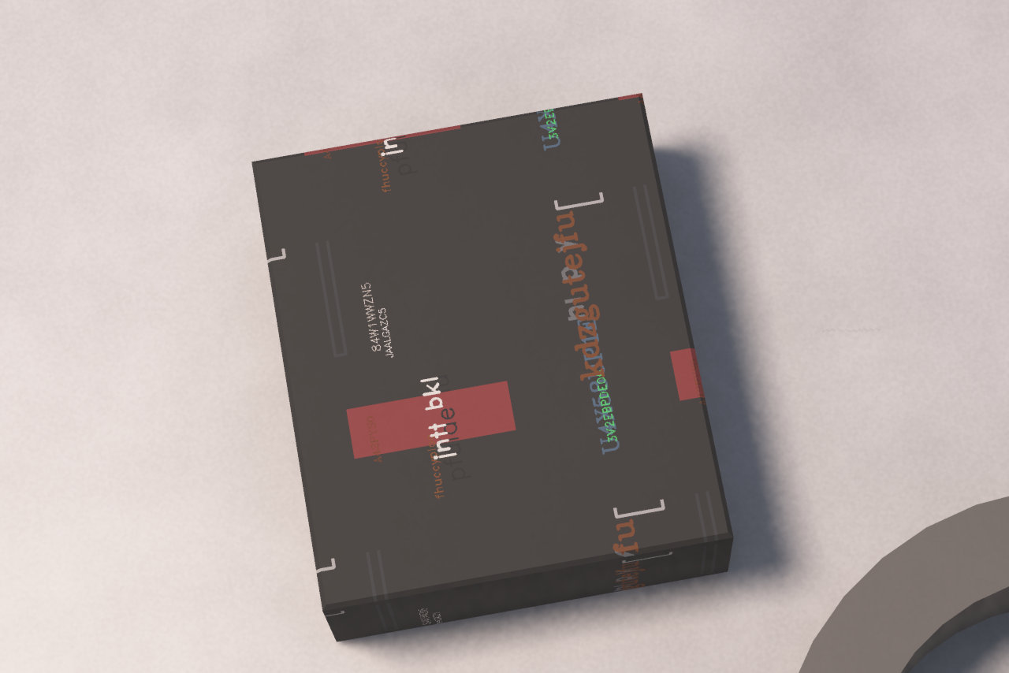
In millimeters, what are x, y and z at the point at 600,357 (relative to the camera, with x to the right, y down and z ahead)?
(16, 4, 483)

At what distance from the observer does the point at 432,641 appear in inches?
19.52

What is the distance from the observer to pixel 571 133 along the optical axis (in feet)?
1.625

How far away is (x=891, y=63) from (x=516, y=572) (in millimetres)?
126

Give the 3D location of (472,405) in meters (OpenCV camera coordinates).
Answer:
(-0.005, 0.012, 0.481)

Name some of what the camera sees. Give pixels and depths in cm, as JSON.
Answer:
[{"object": "box", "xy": [490, 368], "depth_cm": 48.3}]

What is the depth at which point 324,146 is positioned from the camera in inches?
20.67

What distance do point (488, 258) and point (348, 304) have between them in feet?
0.083

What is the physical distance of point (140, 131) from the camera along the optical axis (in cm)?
52.7

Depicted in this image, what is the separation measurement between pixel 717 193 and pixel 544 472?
72 mm

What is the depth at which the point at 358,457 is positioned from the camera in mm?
479

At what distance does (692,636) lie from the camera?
0.494m

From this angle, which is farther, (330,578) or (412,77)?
(412,77)

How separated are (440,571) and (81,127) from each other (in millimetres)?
118

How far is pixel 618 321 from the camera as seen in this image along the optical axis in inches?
19.07

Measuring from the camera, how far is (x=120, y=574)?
0.502 metres

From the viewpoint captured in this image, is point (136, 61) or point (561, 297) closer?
point (561, 297)
